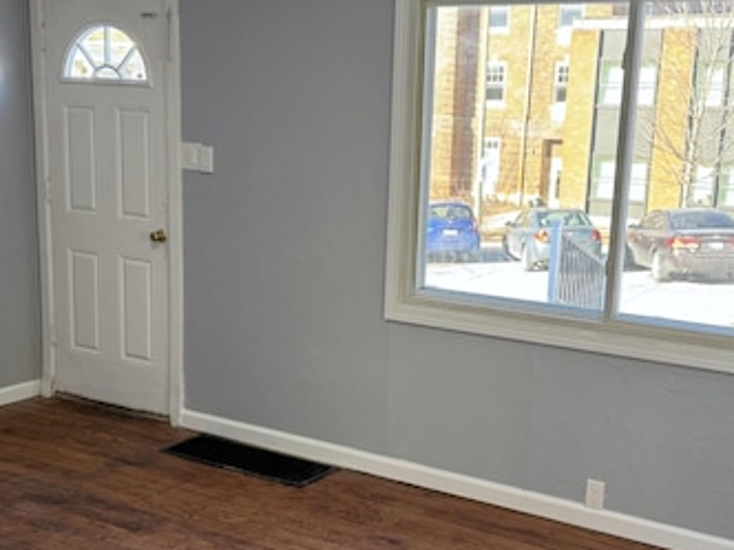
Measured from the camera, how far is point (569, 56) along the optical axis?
3.66 meters

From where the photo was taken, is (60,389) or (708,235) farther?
(60,389)

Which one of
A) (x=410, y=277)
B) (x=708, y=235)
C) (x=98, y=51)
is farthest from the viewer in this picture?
(x=98, y=51)

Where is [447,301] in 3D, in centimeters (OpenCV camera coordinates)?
(33, 11, 402)

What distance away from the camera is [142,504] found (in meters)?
3.90

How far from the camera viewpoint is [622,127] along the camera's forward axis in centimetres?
355

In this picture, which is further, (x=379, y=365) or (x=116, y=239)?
(x=116, y=239)

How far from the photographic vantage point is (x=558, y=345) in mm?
3722

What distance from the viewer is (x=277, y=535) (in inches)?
143

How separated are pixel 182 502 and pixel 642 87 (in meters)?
2.36

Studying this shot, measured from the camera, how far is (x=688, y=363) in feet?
11.3

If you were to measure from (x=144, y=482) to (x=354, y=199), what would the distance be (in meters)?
1.47

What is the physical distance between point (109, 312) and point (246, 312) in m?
0.91

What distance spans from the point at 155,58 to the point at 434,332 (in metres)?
1.87

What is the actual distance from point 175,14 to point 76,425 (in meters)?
2.01

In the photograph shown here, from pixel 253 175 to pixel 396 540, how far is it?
1.75 meters

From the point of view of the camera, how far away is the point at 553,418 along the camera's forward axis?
12.4 ft

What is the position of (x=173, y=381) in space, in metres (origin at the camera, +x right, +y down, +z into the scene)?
(-0.95, 0.52, 4.86)

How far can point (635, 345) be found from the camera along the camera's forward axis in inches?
140

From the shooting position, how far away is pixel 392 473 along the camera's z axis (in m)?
4.18

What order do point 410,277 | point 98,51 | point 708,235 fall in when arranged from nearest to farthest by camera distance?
point 708,235, point 410,277, point 98,51

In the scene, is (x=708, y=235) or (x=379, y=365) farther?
(x=379, y=365)

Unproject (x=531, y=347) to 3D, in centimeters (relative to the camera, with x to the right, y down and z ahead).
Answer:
(64, 28, 379)
